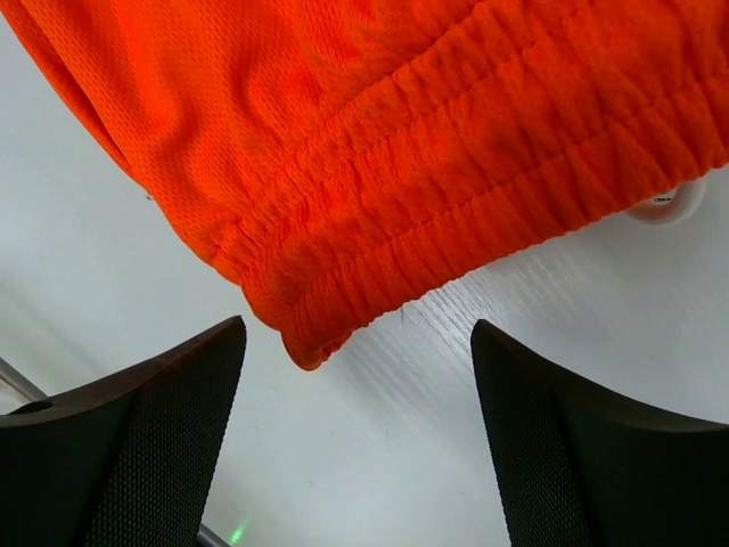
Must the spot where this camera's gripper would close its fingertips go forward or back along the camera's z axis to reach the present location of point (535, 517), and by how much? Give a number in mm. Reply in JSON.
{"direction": "back", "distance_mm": 60}

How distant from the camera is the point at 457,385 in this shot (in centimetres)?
19.4

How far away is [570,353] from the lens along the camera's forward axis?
0.171 m

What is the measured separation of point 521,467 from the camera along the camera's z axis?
0.321 ft

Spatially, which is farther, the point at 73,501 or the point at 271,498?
the point at 271,498

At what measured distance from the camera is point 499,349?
11.5 centimetres

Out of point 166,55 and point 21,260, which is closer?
point 166,55

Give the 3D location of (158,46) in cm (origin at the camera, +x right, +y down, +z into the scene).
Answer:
(-6.4, -6.6, 13.1)

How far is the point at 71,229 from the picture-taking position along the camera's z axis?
0.207m

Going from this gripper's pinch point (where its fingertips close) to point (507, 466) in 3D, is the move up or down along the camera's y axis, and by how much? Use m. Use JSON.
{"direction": "down", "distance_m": 0.029}

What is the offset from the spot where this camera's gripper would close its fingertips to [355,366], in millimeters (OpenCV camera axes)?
(-3, 24, 54)

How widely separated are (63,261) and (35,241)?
0.016 meters

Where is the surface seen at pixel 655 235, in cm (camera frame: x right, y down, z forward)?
(9.0, -1.1, 14.1)

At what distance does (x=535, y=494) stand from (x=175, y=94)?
0.142 m

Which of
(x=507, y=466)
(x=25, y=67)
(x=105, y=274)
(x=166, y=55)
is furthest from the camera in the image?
(x=105, y=274)

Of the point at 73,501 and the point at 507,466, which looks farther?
the point at 507,466

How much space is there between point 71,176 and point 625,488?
223mm

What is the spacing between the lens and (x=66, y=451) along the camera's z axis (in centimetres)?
6.4

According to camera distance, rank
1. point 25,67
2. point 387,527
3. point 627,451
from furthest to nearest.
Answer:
point 387,527 → point 25,67 → point 627,451

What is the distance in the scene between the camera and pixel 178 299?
0.212 m

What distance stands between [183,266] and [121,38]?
9.5cm

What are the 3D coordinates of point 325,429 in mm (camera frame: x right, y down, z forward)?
(-26, 82, 231)

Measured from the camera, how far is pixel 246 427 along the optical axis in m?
0.249

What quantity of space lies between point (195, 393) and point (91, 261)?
0.479 feet

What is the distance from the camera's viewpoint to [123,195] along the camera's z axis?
18.9 cm

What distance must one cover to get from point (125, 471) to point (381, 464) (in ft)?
0.576

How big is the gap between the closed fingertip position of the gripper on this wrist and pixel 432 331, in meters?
0.045
